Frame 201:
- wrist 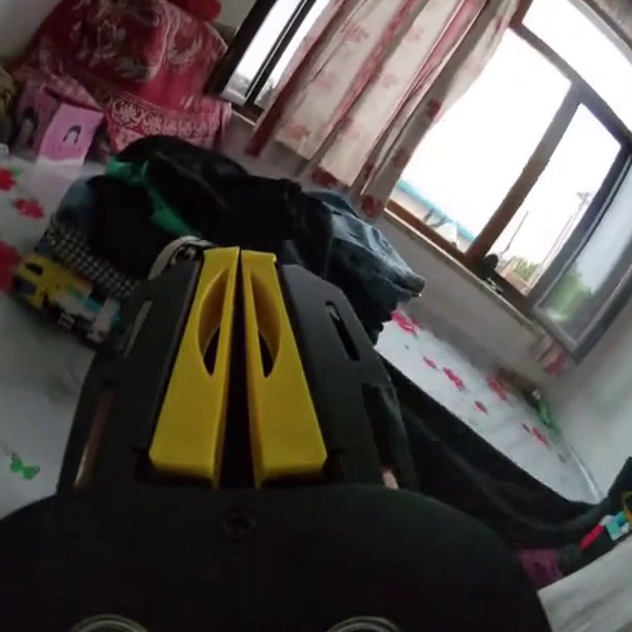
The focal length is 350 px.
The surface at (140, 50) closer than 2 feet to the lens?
Nope

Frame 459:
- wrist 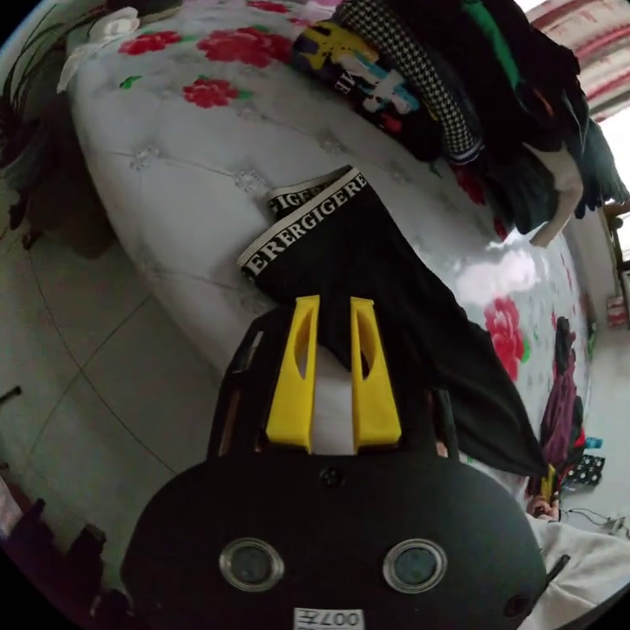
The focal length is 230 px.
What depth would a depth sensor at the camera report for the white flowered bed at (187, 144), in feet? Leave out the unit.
0.7

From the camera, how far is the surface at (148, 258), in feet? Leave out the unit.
0.7

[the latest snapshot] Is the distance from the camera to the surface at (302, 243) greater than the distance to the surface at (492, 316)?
Nope

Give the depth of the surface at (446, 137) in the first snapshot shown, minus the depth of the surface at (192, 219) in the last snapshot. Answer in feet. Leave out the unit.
6.6

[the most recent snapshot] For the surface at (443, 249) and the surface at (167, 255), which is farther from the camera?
surface at (443, 249)

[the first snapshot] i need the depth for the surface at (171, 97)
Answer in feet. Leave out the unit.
4.0

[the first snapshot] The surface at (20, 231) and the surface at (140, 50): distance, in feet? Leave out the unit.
2.8

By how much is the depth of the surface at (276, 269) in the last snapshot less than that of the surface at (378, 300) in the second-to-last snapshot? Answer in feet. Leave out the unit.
2.0

